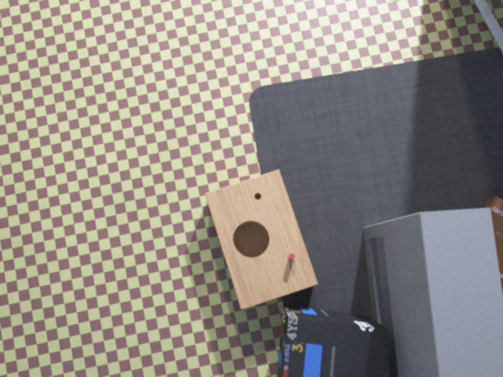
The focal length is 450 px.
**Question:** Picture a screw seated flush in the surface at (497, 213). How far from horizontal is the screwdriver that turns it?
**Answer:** 90°

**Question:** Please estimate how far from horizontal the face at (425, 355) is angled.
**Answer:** 90°

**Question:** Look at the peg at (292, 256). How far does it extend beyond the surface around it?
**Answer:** 1 cm

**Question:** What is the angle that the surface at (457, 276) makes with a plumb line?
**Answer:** 90°

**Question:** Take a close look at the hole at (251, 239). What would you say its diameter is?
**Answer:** 3 cm

